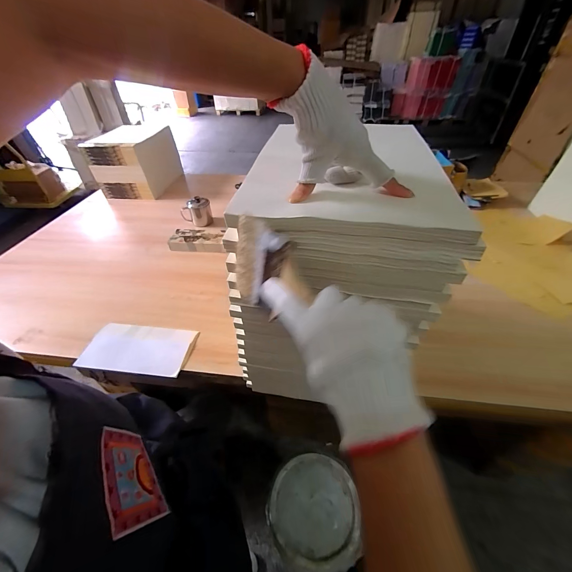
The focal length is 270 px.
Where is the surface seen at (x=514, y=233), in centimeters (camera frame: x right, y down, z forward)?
(86.1, -19.6, 100.8)

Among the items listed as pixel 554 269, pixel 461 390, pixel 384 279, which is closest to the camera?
pixel 384 279

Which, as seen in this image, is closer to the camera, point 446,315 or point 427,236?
point 427,236

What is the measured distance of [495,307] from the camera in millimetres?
764

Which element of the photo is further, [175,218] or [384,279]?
[175,218]

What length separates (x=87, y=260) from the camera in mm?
968

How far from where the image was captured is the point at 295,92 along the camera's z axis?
23.8 cm

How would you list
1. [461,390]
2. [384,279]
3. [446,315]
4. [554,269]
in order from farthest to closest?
[554,269] > [446,315] > [461,390] > [384,279]

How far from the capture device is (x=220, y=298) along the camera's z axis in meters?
0.82

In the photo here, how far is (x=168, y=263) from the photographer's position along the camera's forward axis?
3.117 feet

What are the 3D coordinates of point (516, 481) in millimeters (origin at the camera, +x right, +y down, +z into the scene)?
(1028, 874, 1194)

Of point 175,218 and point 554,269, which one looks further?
point 175,218

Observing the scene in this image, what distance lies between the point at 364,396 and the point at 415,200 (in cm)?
23.1

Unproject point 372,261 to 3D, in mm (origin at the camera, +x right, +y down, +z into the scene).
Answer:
(96, -27, 299)

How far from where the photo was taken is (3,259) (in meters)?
0.98

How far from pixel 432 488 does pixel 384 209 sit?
244 millimetres

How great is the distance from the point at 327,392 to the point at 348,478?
0.74 metres

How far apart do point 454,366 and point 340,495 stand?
18.64 inches

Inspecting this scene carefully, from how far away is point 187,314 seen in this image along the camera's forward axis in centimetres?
77.4

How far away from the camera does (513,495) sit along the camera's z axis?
114.8cm

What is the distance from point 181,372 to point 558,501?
1.62m

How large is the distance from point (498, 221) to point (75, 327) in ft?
4.98

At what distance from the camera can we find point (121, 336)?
71.7 centimetres
